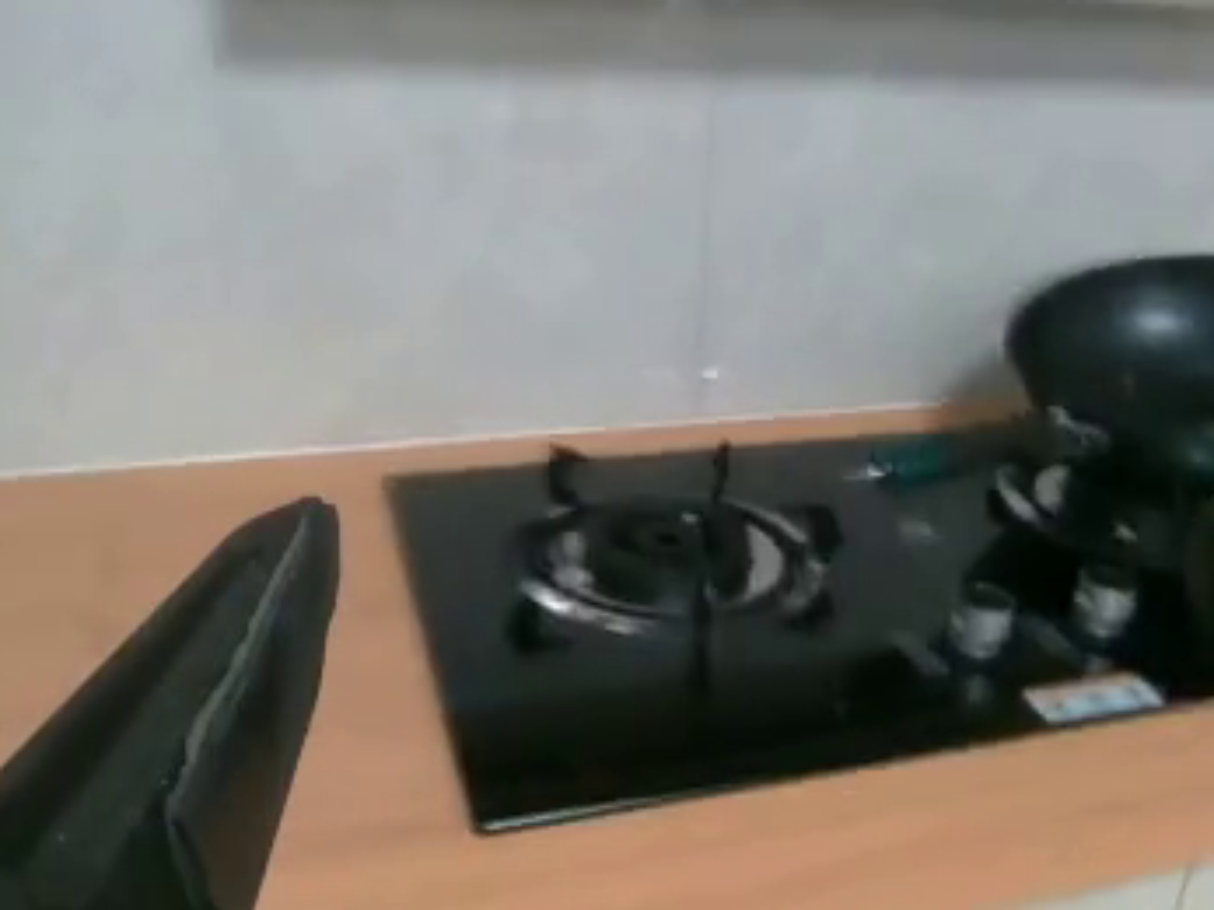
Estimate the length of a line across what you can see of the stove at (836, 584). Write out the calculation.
Real size ≈ 47.3 cm
Endpoints: (430, 659), (1181, 521)
Size in the image = √((1181 − 430)² + (659 − 521)²) = 764 px
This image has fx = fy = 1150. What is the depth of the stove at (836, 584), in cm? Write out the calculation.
Distance from the camera = focal length × real size / size in the image = 1150 × 47.3 / 764 = 71.2 cm
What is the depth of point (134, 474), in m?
0.853
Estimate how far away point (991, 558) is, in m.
0.781
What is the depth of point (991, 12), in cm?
94.2
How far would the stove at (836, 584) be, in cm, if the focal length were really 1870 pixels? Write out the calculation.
Distance from the camera = focal length × real size / size in the image = 1870 × 47.3 / 764 = 115.8 cm
